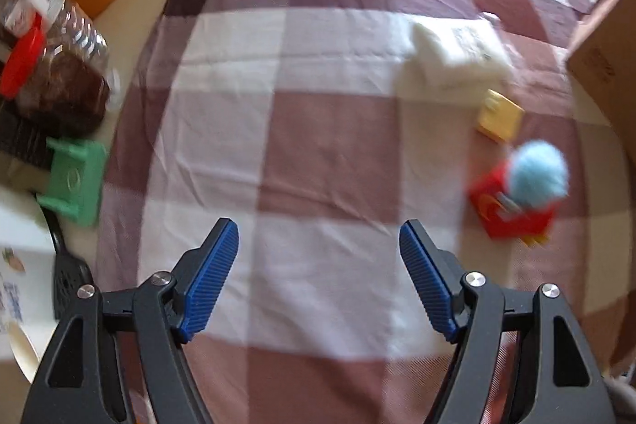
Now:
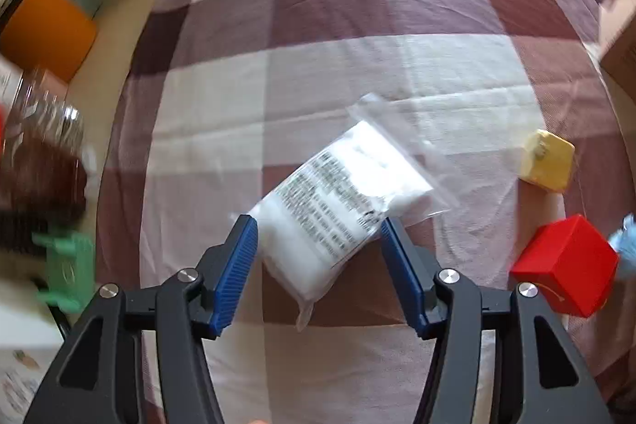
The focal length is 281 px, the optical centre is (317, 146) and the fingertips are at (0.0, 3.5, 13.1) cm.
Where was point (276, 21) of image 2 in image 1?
out of view
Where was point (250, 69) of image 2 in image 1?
[271, 20]
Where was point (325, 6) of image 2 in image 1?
out of view
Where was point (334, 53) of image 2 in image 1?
[339, 17]
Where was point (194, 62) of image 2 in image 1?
[223, 10]
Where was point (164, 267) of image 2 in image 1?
[176, 165]
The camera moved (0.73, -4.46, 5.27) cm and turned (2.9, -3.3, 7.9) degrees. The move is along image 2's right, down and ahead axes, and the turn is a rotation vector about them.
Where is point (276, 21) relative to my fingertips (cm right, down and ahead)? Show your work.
Same point in image 1: out of view, so can't triangulate
Depth by eye ≈ 23.3 cm
Right of the camera ≈ -3.7 cm
Down from the camera ≈ -11.2 cm
Offset = (right, down, depth) - fingertips = (-3.7, -11.2, 23.3) - (0.0, 3.5, 13.1) = (-3.7, -14.7, 10.2) cm
Between the fingers? no
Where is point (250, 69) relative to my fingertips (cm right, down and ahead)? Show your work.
Same point in image 1: (271, 20)
Lens distortion: too large to triangulate
Depth by eye ≈ 21.7 cm
Right of the camera ≈ -5.4 cm
Down from the camera ≈ -6.2 cm
Offset = (right, down, depth) - fingertips = (-5.4, -6.2, 21.7) - (0.0, 3.5, 13.1) = (-5.4, -9.7, 8.6) cm
Between the fingers? no
